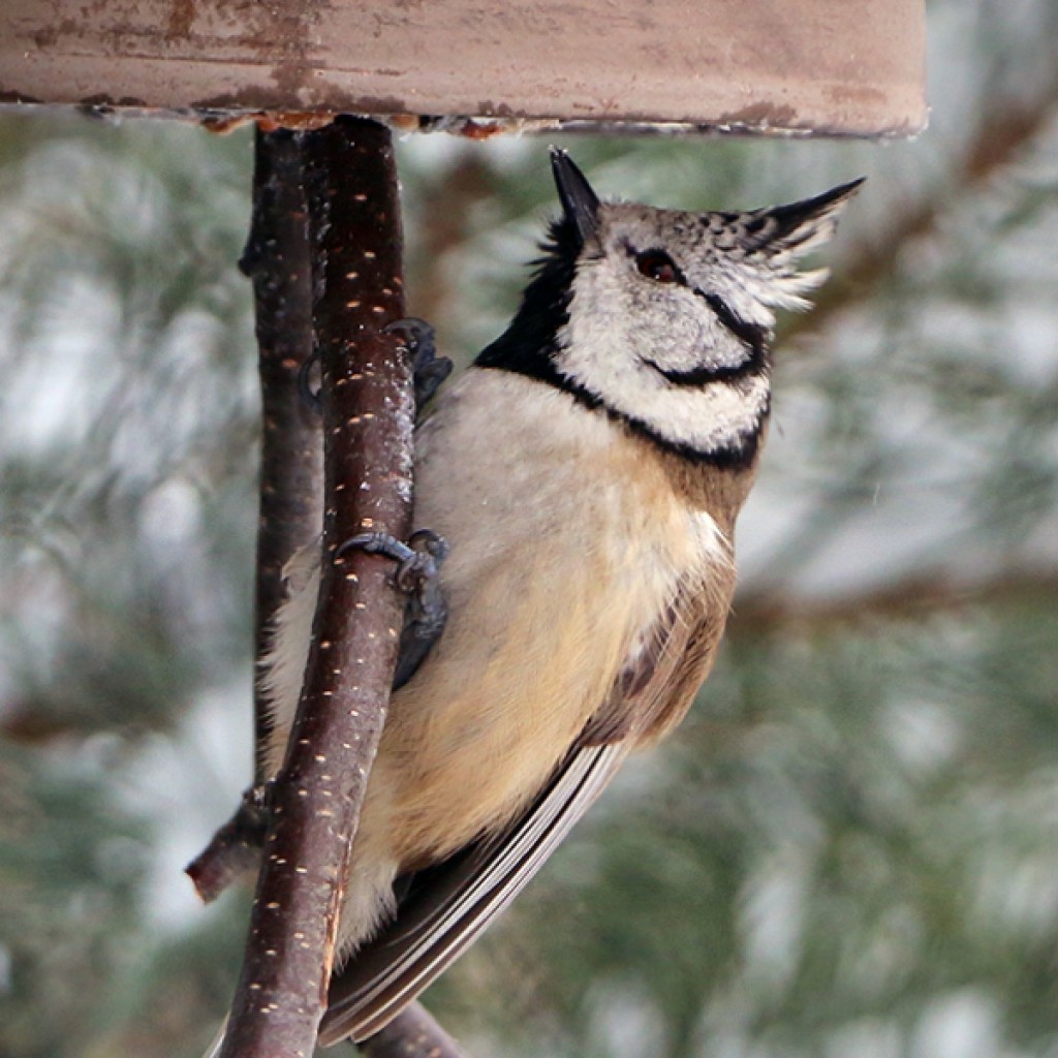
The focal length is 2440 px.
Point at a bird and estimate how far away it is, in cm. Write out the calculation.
Position in the image: (558, 562)
Endpoints: (348, 1038), (716, 213)
Size in pixels = sqrt((716 - 348)^2 + (1038 - 213)^2) = 903 px
True size ≈ 8.8 cm
Depth = focal length * true size / size in pixels = 2440 * 8.8 / 903 = 23.8 cm
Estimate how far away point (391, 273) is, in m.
0.203
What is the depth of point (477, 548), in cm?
23.0
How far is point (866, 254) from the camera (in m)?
0.281
